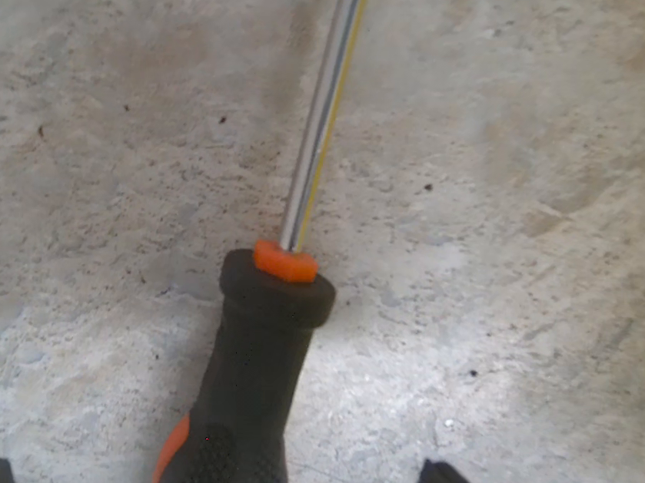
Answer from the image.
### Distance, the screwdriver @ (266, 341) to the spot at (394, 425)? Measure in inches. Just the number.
1.9

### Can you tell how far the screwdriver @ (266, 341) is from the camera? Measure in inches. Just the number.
4.3

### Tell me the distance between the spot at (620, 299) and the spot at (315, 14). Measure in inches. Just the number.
3.7

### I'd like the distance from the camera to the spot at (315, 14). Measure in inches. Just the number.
4.3

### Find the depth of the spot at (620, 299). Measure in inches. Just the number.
5.4

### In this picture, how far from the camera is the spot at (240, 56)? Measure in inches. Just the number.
4.3

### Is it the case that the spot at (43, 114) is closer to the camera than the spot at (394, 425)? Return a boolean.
true

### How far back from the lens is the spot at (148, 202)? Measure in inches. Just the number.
4.6

